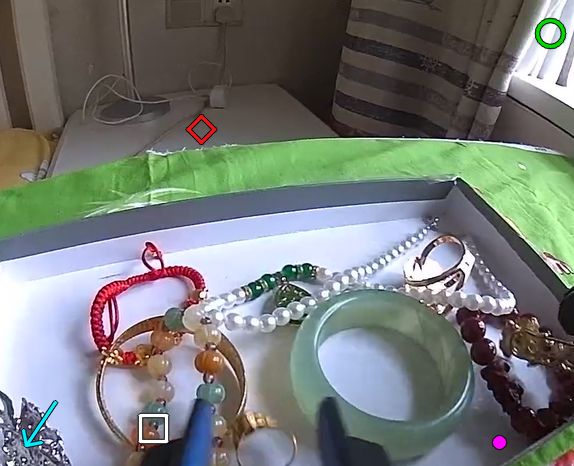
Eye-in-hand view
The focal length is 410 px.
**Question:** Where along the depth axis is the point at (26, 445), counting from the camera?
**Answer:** 10.9 cm

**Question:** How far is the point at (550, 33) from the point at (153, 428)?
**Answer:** 76.5 cm

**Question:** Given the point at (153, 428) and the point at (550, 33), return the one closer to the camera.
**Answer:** the point at (153, 428)

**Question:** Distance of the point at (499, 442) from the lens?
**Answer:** 14.1 cm

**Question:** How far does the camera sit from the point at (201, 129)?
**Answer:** 72.7 cm

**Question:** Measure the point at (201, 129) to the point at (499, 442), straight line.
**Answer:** 69.6 cm

